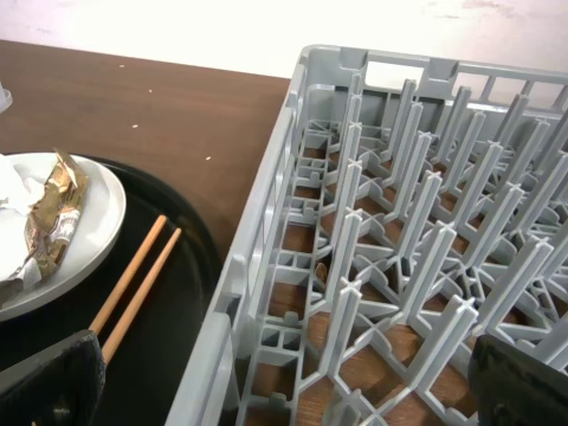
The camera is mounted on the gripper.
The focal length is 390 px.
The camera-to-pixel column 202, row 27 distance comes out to 23.1 inches.
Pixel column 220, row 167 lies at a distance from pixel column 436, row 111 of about 9.6 inches.
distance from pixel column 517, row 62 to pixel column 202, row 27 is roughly 18.4 inches
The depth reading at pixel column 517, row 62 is 21.6 inches.
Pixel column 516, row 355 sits 3.1 inches from the camera.
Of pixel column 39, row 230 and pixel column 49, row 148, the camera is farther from pixel column 49, row 148.
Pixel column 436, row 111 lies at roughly 16.5 inches from the camera.
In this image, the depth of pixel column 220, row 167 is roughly 16.6 inches.
